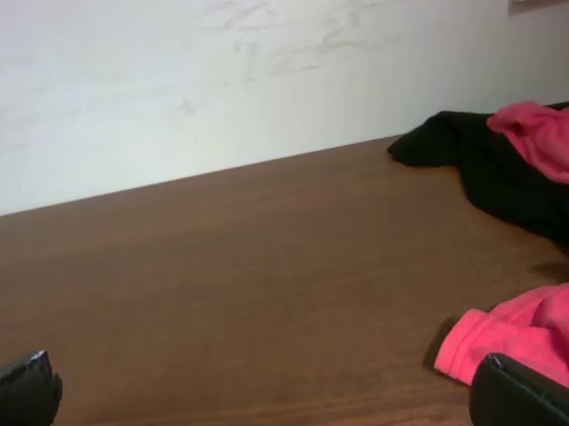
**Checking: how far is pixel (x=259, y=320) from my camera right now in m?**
about 0.354m

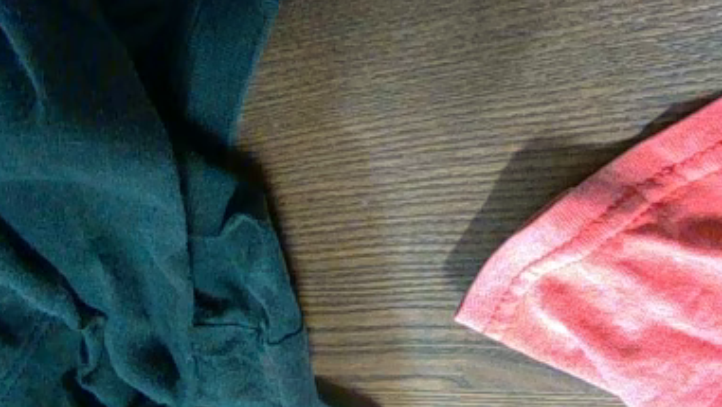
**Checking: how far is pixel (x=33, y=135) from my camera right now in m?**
about 0.151m

